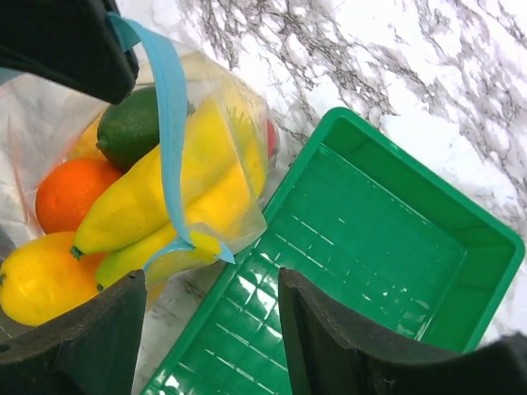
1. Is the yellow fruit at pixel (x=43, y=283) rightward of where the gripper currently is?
no
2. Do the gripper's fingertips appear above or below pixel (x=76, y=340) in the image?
The gripper's fingertips appear above pixel (x=76, y=340) in the image.
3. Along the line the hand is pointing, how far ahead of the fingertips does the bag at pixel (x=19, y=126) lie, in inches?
9.3 inches or so.
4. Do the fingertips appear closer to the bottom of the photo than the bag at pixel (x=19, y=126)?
Yes.
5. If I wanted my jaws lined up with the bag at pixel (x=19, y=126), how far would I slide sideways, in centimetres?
Estimate: 20.4 centimetres left.
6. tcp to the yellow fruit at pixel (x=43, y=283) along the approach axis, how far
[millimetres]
Close to 24 millimetres.
